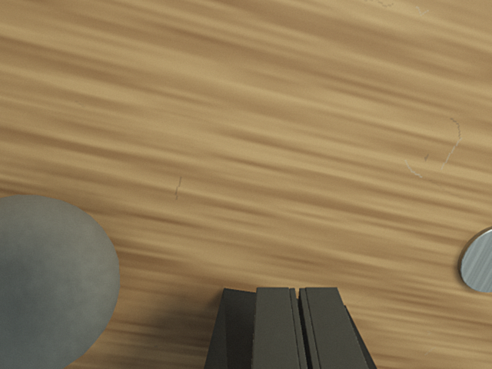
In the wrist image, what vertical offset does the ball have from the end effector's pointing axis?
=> The vertical component of the ball's offset from the gripper axis, in the wrist image, is 0.4 inches up.
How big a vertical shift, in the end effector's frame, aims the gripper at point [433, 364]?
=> In the wrist view, the vertical jog that puts the tool tip in line with point [433, 364] is 2.5 inches down.
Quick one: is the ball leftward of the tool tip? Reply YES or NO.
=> YES.
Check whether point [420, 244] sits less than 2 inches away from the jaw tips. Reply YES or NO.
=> NO.
